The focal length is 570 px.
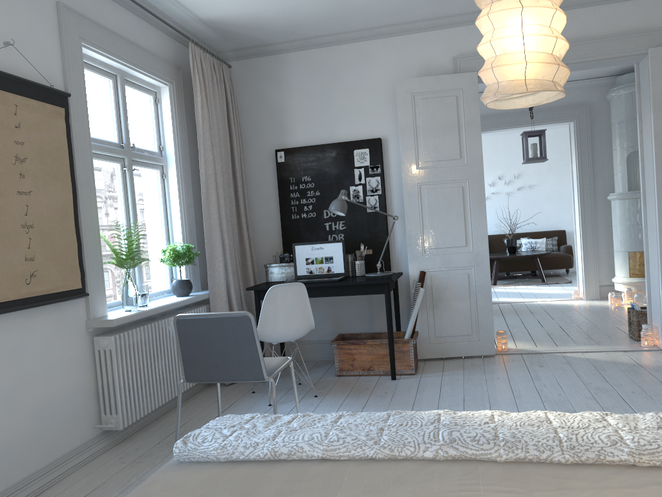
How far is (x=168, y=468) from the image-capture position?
158cm

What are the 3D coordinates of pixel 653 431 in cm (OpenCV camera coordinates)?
(79, 42, 140)

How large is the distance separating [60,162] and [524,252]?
8761mm

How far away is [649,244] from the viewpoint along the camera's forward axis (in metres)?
4.70

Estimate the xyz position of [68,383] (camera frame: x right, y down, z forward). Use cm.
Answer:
(-141, 67, 308)

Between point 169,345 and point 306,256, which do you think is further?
point 306,256

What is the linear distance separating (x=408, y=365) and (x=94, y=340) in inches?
89.7

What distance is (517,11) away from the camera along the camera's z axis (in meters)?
2.07

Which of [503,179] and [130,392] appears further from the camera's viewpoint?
[503,179]

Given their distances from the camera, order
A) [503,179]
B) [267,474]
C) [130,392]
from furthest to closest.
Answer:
[503,179]
[130,392]
[267,474]

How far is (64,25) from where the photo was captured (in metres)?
3.21

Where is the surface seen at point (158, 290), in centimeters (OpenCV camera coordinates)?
(-129, 23, 428)

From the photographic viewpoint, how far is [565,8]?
4.53 metres

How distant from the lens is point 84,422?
125 inches

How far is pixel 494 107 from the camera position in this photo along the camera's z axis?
7.69 feet

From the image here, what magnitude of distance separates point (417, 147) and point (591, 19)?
5.45 feet

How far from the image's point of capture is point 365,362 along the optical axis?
4.48m

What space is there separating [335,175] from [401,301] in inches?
48.5

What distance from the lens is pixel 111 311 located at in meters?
3.61

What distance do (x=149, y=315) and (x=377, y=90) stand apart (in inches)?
107

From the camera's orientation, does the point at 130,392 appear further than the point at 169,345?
No

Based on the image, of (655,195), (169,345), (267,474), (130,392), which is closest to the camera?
(267,474)

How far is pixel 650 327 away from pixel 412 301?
1.95m
